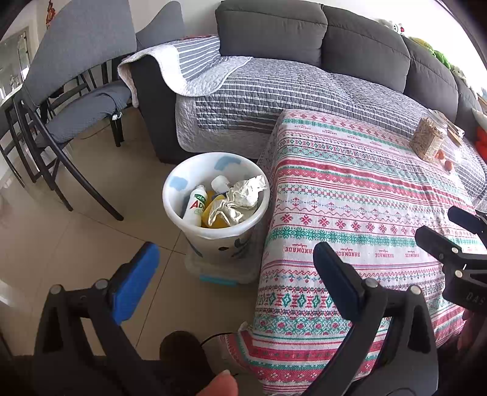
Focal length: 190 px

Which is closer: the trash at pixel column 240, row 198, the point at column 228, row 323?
the trash at pixel column 240, row 198
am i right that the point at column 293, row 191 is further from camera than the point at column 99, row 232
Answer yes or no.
no
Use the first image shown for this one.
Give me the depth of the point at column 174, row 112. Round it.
around 0.61 m
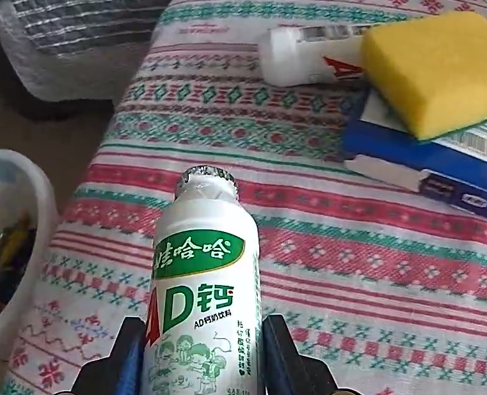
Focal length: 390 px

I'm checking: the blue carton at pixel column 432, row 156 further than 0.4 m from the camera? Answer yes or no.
no
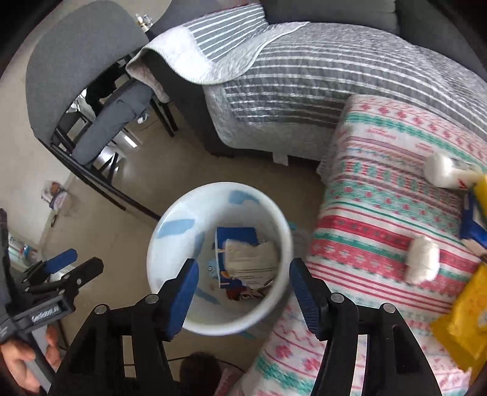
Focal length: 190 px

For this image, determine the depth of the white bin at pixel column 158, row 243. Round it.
around 0.24 m
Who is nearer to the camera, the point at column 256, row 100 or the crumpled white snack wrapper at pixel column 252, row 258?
the crumpled white snack wrapper at pixel column 252, row 258
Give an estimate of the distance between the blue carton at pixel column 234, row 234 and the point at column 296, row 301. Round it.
around 0.19 m
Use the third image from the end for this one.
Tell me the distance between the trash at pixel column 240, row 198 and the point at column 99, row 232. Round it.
around 0.66 m
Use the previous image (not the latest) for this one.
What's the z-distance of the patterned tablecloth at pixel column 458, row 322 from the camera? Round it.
around 0.16 m
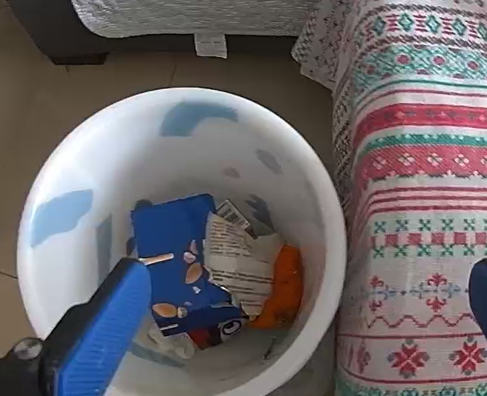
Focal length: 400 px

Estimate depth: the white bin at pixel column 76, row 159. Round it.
around 0.24 m
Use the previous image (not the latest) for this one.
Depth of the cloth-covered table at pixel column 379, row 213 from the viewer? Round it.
around 0.14 m
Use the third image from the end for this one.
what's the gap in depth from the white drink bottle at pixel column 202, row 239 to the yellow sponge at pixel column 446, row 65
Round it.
around 0.05 m
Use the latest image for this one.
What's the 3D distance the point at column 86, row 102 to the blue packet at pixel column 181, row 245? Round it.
around 0.45 m
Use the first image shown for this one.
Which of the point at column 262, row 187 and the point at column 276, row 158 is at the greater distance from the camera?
the point at column 276, row 158
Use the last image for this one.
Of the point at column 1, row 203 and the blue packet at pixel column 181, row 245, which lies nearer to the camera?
the blue packet at pixel column 181, row 245
